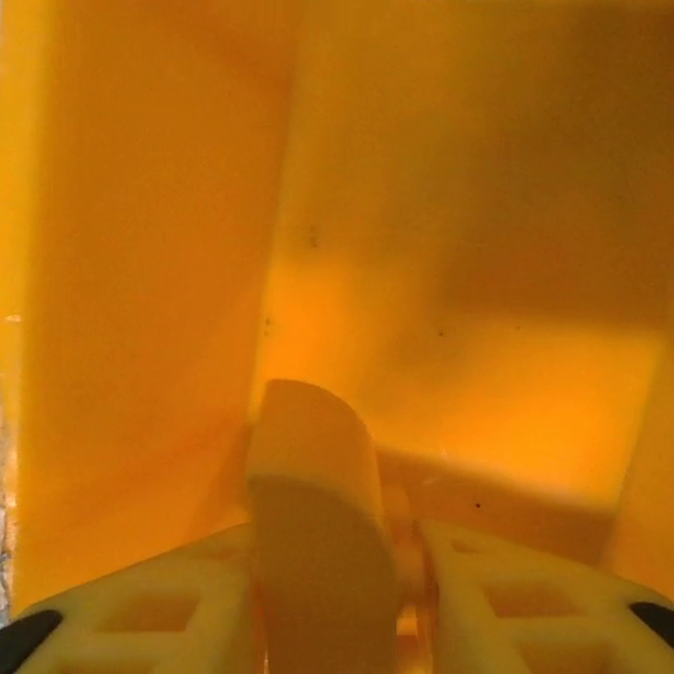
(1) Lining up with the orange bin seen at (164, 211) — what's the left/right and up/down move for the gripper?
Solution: Left by 0.034 meters / up by 0.049 meters
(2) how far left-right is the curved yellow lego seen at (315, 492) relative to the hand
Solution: Left by 0.004 meters
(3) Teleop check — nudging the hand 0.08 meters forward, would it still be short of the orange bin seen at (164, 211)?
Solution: No
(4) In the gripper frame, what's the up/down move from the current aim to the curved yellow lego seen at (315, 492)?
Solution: Up by 0.025 meters
